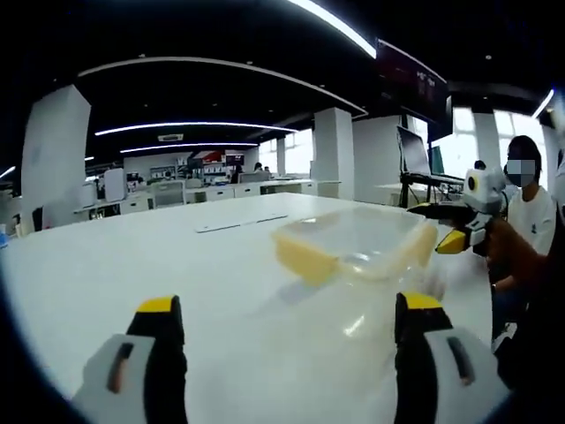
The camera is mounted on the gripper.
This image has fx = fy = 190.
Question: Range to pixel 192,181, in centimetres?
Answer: 280.4

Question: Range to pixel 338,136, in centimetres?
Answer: 408.4

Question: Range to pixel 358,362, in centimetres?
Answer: 10.0

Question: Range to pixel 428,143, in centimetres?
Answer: 129.7

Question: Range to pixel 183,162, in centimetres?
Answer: 551.3

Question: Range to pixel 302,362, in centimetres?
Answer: 10.8

